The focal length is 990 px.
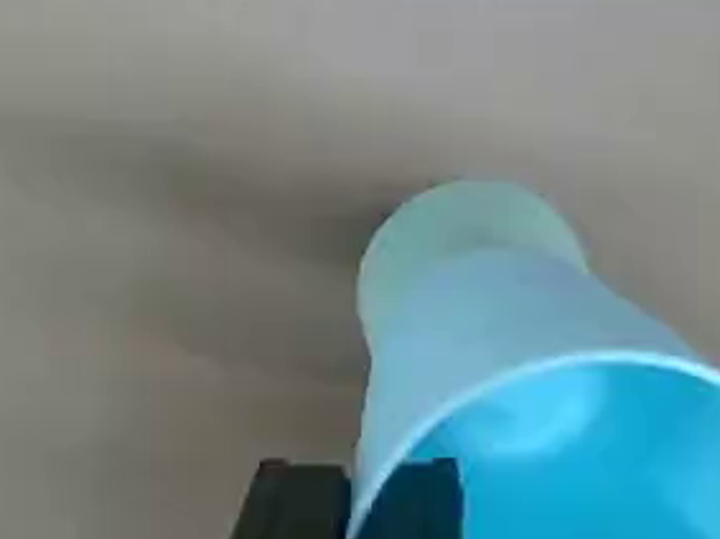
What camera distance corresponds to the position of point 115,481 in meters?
0.34

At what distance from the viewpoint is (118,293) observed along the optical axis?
0.32m

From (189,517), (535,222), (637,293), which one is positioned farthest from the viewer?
(189,517)

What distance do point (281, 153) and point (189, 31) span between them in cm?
4.6

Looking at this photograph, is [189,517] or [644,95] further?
[189,517]

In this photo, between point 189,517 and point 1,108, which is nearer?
point 1,108

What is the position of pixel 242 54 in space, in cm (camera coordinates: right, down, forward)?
(-3.5, -6.5, 29.7)

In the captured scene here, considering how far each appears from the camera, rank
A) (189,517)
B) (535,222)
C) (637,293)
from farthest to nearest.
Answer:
(189,517) > (637,293) > (535,222)

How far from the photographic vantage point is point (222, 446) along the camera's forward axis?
335 mm

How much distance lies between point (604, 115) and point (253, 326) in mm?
130

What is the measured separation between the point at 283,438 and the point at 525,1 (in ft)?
0.53

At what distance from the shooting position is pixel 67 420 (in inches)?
13.11

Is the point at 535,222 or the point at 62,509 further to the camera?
the point at 62,509

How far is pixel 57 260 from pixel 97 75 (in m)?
0.06

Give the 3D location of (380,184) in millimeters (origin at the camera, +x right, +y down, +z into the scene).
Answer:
(7, -27, 308)

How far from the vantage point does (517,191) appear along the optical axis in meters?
0.31

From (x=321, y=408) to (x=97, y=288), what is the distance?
0.08m

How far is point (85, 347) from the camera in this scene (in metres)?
0.33

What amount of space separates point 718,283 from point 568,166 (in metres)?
0.06

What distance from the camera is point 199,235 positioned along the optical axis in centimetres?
31.4

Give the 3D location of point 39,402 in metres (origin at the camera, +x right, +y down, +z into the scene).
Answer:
(-0.104, 0.043, 0.331)

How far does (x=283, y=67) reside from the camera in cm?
29.8

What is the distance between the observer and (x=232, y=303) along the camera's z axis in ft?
1.05
